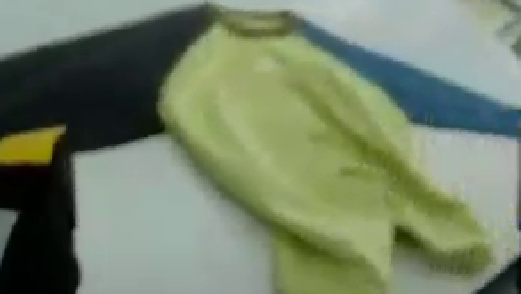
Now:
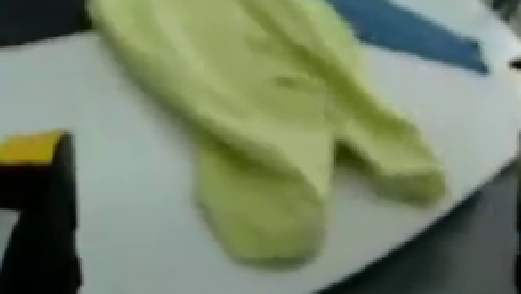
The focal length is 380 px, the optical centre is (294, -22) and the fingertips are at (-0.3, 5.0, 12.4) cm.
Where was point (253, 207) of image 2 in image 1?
[321, 289]
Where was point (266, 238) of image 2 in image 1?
out of view
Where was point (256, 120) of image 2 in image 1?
[322, 212]
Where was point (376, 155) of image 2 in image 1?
[429, 235]
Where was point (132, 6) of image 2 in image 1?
[201, 107]
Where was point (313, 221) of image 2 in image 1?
out of view
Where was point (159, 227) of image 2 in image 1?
out of view
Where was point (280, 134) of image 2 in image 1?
[344, 224]
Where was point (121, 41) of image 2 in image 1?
[195, 144]
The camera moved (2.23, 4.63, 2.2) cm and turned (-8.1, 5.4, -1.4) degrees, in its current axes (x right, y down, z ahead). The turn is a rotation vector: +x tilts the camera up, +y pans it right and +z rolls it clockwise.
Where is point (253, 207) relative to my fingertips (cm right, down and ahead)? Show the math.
In image 1: (321, 289)
Lens distortion: too large to triangulate
Depth by eye: about 21.9 cm
Right of the camera: about -2.7 cm
Down from the camera: about 15.3 cm
From the fingertips = (right, down, depth) - fingertips = (-2.7, 15.3, 21.9) - (-0.3, 5.0, 12.4) = (-2.4, 10.3, 9.5) cm
Would the fingertips close on that exact spot? no
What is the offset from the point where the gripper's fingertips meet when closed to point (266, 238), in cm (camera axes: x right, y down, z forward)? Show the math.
In image 1: out of view, so can't triangulate
Depth by eye: about 20.4 cm
Right of the camera: about -1.8 cm
Down from the camera: about 16.9 cm
From the fingertips = (right, down, depth) - fingertips = (-1.8, 16.9, 20.4) - (-0.3, 5.0, 12.4) = (-1.5, 11.9, 8.0) cm
Would the fingertips close on that exact spot? no
